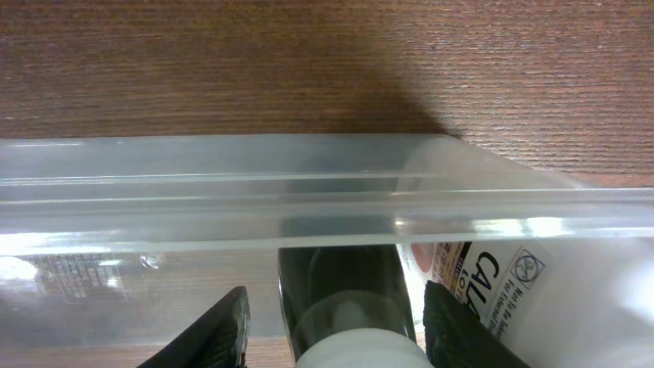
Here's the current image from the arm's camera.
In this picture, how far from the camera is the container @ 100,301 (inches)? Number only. 6.6
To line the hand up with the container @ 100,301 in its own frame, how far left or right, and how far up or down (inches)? left 4.5, down 2.1
